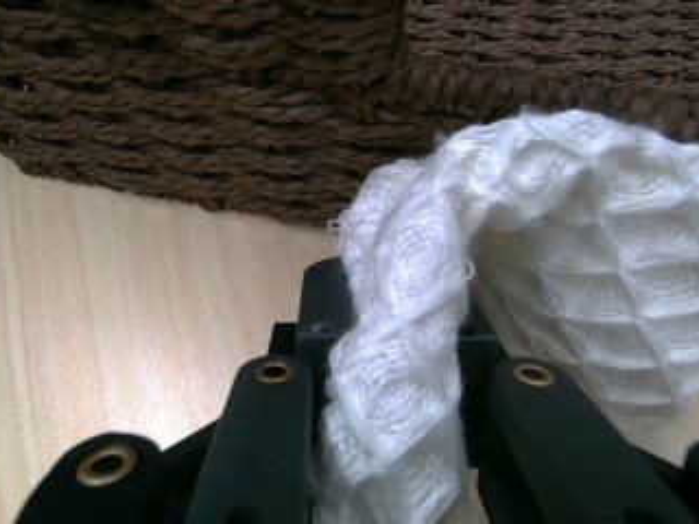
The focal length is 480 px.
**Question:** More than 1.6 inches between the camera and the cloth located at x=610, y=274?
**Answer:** yep

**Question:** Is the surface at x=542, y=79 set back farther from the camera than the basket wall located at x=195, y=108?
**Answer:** nope

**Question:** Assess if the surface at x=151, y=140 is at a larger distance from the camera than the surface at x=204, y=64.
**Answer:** yep

